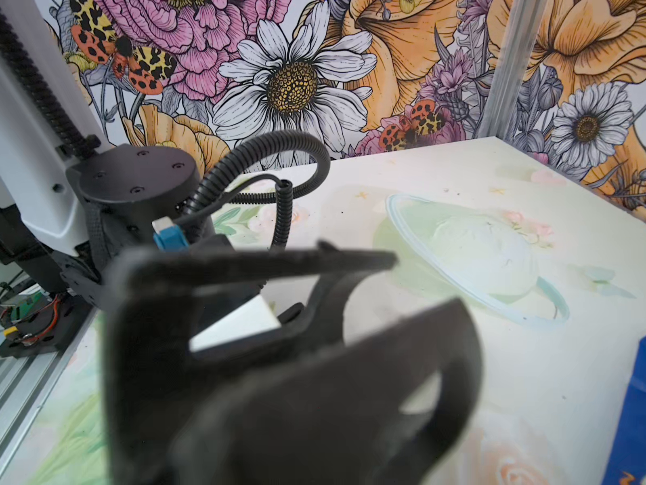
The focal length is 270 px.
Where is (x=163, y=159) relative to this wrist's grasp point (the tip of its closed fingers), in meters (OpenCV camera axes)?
(-0.103, -0.103, 0.082)

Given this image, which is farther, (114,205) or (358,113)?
(358,113)

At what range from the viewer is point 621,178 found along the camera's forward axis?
15.83 inches

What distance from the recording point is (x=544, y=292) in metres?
0.288

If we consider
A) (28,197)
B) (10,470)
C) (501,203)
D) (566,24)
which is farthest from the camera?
(566,24)

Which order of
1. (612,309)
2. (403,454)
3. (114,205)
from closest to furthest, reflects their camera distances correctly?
1. (403,454)
2. (114,205)
3. (612,309)

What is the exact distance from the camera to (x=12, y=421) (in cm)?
23.9

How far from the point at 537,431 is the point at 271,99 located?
0.586 meters

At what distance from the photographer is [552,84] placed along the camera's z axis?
492mm

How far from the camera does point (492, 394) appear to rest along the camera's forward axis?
215 mm

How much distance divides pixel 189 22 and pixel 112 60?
0.481ft

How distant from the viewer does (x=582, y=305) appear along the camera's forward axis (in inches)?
10.65

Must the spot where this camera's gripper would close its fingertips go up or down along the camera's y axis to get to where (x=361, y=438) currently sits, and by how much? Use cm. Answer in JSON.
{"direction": "up", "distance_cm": 1.8}

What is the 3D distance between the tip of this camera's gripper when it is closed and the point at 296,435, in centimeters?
5.2

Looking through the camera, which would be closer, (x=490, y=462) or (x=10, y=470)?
(x=490, y=462)

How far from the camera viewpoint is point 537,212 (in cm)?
39.2

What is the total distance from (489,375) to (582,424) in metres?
0.063

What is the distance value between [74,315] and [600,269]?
606mm

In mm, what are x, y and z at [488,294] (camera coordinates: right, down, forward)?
(180, 54, 291)

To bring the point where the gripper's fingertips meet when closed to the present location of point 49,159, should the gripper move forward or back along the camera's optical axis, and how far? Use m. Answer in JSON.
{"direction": "forward", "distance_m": 0.071}

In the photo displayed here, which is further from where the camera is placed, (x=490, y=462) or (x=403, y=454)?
(x=490, y=462)

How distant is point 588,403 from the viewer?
0.203 m

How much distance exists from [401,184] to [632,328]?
33.0 cm

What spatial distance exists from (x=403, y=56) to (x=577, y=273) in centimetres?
45.3

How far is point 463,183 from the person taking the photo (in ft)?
1.544

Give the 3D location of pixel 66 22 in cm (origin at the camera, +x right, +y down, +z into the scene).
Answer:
(-40.1, -32.1, 44.5)

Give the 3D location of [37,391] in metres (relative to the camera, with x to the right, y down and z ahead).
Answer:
(-0.275, 0.133, 0.259)
